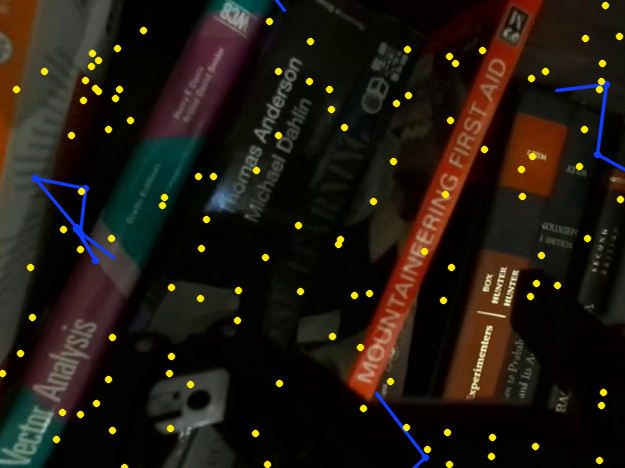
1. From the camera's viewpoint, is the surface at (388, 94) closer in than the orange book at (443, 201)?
No.
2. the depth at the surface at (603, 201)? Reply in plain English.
The surface at (603, 201) lies at roughly 25.2 cm from the camera.
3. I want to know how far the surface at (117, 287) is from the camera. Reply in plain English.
By my estimate, the surface at (117, 287) is 17.0 cm from the camera.
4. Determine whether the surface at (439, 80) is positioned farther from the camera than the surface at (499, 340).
No.
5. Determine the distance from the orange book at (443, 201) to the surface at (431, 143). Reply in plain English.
The direct distance between the orange book at (443, 201) and the surface at (431, 143) works out to 2.2 cm.
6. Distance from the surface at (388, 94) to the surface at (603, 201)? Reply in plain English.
The vector from the surface at (603, 201) to the surface at (388, 94) has a length of 14.1 cm.
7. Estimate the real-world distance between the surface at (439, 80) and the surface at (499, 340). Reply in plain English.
As the crow flies, the surface at (439, 80) to the surface at (499, 340) is 13.4 cm.
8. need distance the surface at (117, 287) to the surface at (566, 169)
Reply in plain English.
The surface at (566, 169) lies at a distance from the surface at (117, 287) of about 22.0 cm.
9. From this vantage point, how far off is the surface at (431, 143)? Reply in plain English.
The camera's distance to the surface at (431, 143) comes out to 16.7 cm.
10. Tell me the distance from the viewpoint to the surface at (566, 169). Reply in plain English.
The surface at (566, 169) has a depth from the camera of 24.6 cm.
